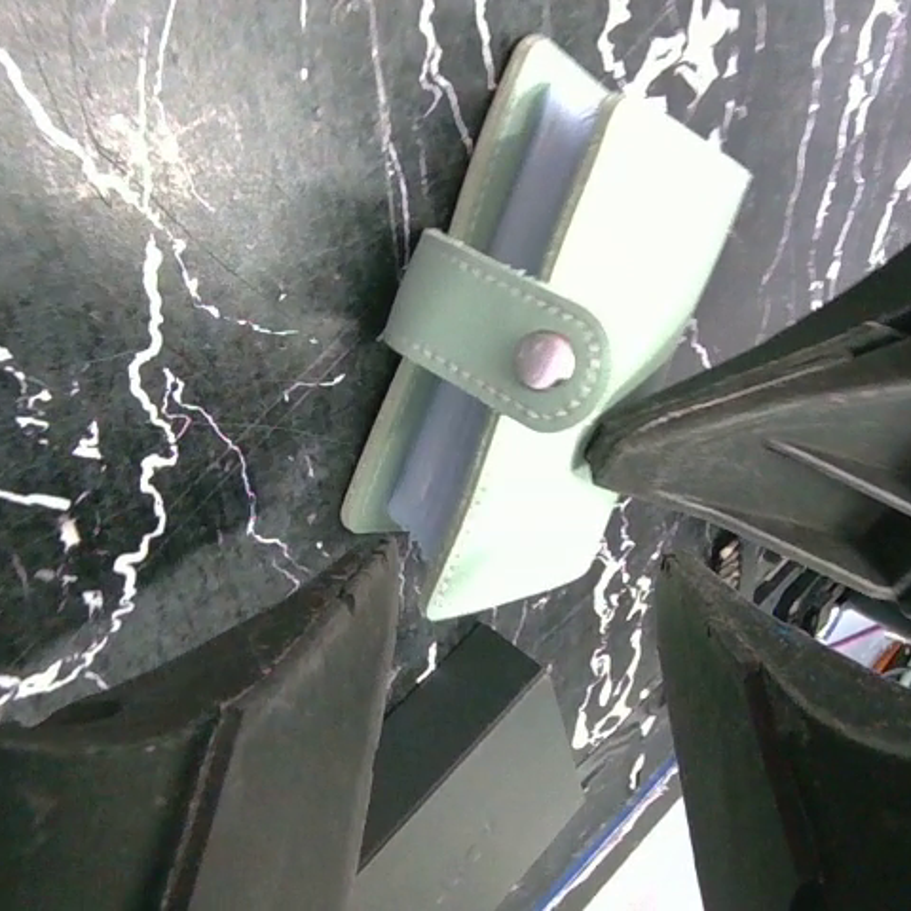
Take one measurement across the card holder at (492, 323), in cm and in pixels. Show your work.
Actual size ≈ 10.0 cm
Opposite edges: (423, 600), (630, 98)
Size in pixels = √((630 - 423)² + (600 - 98)²) = 543 px
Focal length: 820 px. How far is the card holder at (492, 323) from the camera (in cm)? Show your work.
Distance = focal length · actual size / size in pixels = 820 · 10.0 / 543 = 15.1 cm
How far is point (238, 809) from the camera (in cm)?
7.1
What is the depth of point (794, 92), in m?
0.235
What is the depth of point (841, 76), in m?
0.254
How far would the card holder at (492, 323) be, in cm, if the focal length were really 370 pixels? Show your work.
Distance = focal length · actual size / size in pixels = 370 · 10.0 / 543 = 6.8 cm
